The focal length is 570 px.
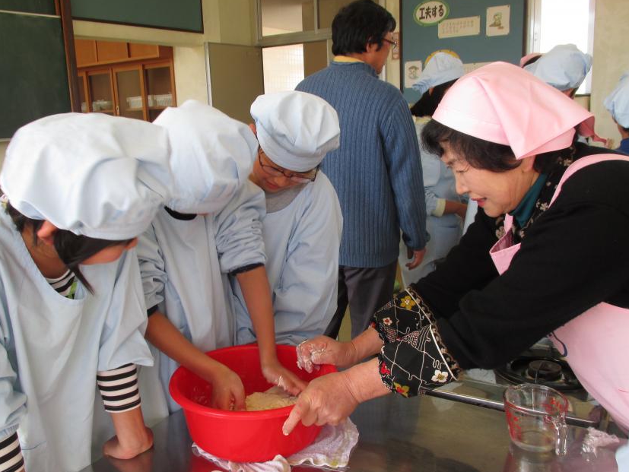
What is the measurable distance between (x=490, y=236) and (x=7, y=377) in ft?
3.01

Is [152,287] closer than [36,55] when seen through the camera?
Yes

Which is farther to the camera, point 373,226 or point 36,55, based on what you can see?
point 36,55

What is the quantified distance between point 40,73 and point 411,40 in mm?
2491

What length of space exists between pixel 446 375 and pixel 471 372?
0.51 meters

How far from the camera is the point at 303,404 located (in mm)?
887

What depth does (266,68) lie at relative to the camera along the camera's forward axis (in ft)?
16.7

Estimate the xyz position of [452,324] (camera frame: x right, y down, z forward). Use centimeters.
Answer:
(22, 14, 91)

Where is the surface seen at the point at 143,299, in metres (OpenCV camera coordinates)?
(-0.30, 0.11, 0.99)

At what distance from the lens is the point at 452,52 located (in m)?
4.03

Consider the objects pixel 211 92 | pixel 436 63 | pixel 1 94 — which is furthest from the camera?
pixel 211 92

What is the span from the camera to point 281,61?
16.5 ft

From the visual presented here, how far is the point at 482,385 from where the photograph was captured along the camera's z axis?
4.18 ft

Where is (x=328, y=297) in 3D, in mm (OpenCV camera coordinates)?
(34, 147, 1364)

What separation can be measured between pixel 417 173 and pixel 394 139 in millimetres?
152

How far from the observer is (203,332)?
1135mm

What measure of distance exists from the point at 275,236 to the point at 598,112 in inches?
122

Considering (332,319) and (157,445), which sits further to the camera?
(332,319)

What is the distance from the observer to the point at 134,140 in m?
0.76

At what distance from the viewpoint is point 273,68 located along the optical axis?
508 centimetres

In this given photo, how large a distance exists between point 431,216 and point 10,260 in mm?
1984

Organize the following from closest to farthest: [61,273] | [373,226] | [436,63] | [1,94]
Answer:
[61,273] < [373,226] < [436,63] < [1,94]

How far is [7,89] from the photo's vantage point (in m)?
3.11
